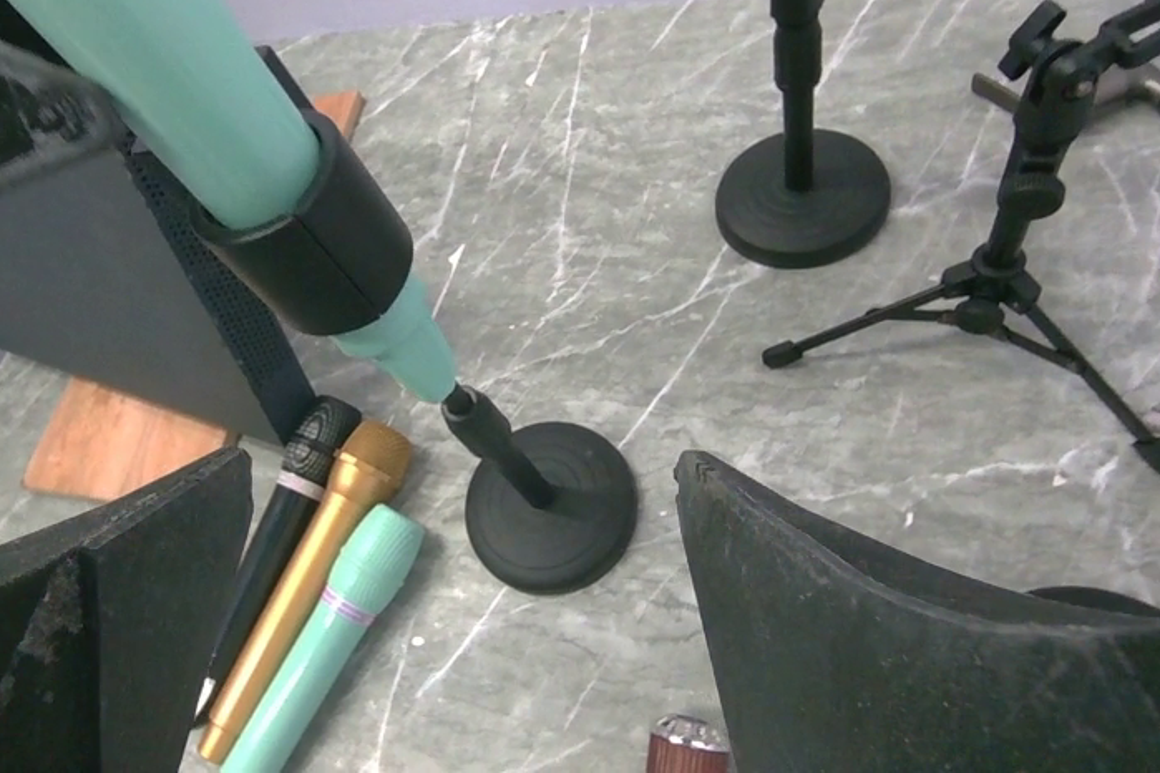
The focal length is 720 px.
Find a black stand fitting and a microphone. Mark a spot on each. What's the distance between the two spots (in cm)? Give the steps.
Black stand fitting: at (550, 500), depth ≈ 43.9 cm
Microphone: at (374, 458), depth ≈ 47.4 cm
Offset across the image ≈ 11.4 cm
Depth offset = 47.4 − 43.9 = 3.5 cm
Straight-line distance = √(offset across the image² + depth offset²) = √(11.4² + 3.5²) = 11.9 cm
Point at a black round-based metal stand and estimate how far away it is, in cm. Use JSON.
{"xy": [794, 229], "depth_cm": 46.6}
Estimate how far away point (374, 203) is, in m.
0.187
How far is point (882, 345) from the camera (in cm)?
42.7
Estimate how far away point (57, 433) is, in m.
0.650
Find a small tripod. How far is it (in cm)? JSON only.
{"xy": [989, 279], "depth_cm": 35.2}
